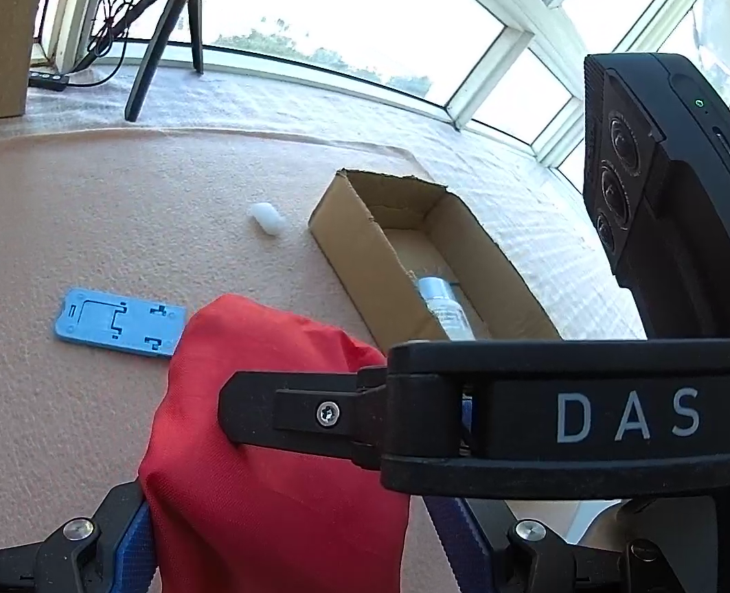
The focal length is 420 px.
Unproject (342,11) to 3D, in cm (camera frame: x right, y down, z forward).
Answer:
(-2.0, -48.9, 60.3)

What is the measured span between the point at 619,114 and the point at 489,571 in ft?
0.322

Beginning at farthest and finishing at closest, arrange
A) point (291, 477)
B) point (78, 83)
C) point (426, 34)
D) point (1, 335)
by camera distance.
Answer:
1. point (426, 34)
2. point (78, 83)
3. point (1, 335)
4. point (291, 477)

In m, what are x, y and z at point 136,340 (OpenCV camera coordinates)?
(-0.126, 0.023, 0.208)

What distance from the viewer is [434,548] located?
23.2cm

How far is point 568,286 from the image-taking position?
0.709 meters

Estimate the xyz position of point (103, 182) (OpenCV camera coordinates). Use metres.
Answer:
(-0.199, -0.094, 0.274)

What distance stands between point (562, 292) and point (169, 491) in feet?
2.292

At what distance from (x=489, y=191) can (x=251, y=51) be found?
494 mm

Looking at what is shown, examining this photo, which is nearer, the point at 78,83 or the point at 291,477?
the point at 291,477

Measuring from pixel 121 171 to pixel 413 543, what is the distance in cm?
34.9

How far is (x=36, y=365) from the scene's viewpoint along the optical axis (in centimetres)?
16.9

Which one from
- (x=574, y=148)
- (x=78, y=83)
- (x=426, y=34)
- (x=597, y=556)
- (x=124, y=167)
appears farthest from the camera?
(x=574, y=148)

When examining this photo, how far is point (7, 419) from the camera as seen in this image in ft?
0.471

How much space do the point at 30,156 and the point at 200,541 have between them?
13.11 inches

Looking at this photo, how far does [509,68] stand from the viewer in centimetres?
89.6

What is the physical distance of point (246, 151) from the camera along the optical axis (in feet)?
1.328

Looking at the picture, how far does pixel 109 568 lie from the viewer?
54mm

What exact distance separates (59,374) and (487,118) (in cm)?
125.7

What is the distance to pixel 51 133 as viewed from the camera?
0.882 ft

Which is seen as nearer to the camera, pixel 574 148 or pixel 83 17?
pixel 83 17

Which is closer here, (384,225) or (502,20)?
(384,225)

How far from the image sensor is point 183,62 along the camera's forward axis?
46.9 centimetres
